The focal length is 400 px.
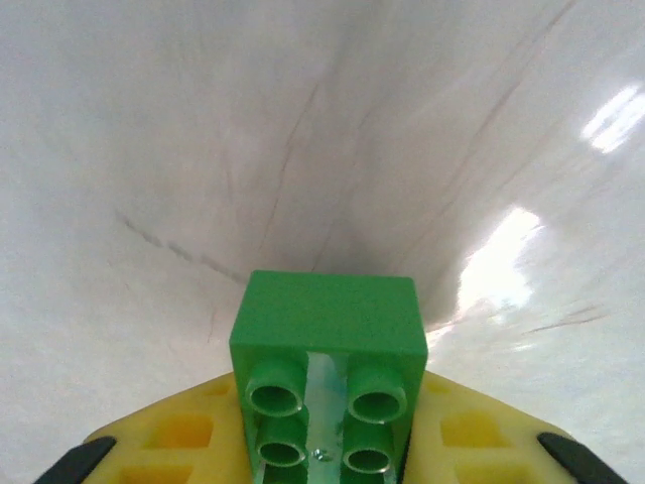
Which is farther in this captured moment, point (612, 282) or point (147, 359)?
point (147, 359)

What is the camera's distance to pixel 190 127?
8.1 centimetres

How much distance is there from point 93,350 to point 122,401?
0.022 m

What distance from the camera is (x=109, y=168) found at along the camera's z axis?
0.088m

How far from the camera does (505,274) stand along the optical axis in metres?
0.089

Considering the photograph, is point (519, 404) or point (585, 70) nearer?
point (585, 70)

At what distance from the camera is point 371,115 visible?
0.250 ft

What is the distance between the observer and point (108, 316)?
0.357 ft

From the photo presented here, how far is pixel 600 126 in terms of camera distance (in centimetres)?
7.3

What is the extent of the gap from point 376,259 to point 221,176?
39mm

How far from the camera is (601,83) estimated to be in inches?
2.73

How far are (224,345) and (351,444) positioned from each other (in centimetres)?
5.2

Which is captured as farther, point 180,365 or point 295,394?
point 180,365

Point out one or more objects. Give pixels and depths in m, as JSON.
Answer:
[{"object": "green brick", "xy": [325, 348], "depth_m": 0.063}]

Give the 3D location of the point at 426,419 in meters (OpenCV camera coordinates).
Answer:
(0.019, 0.031, 0.069)

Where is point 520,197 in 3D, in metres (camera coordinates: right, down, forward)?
(0.041, -0.009, 0.080)

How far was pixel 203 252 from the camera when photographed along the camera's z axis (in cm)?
9.5
